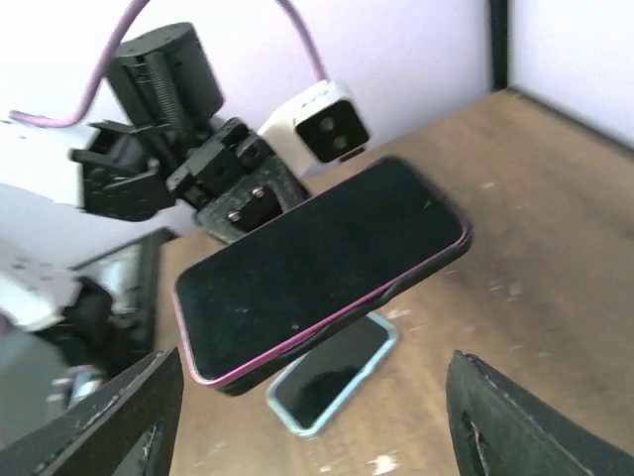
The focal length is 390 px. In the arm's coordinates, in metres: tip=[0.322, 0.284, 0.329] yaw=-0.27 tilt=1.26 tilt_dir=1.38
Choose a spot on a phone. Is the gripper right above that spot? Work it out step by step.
Phone: pixel (317, 273)
Going straight down, the gripper lands: below the picture
Gap right in the picture ≈ -0.014 m
Gap up in the picture ≈ 0.080 m
Picture right, in the arm's axes = (cos(yaw), sin(yaw)) = (cos(-0.27), sin(-0.27)) = (0.964, -0.267)
Picture up, in the arm's axes = (-sin(yaw), cos(yaw)) = (0.267, 0.964)
Move = gap right * picture right + gap up * picture up = -0.014 * (0.964, -0.267) + 0.080 * (0.267, 0.964) = (0.008, 0.081) m
New position = tip + move = (0.322, 0.284) + (0.008, 0.081) = (0.330, 0.365) m
Length of the move = sqrt(0.008^2 + 0.081^2) = 0.081 m
Lined up (within 0.02 m)? 0.081 >= 0.02, so no
